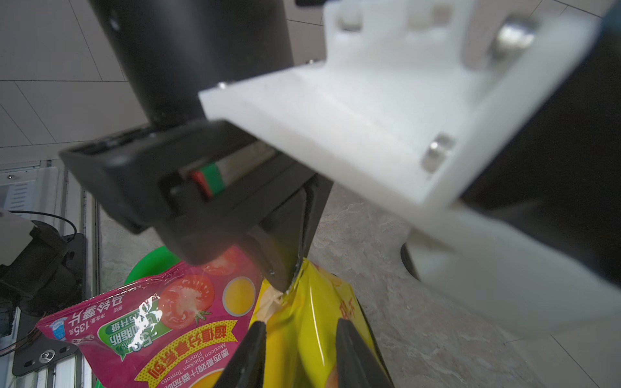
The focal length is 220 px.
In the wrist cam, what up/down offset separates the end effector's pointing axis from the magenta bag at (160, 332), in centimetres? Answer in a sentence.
Shift 11.1cm down to line up.

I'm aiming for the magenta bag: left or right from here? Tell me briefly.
Left, I think.

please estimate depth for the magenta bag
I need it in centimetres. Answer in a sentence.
It's about 21.3cm away.

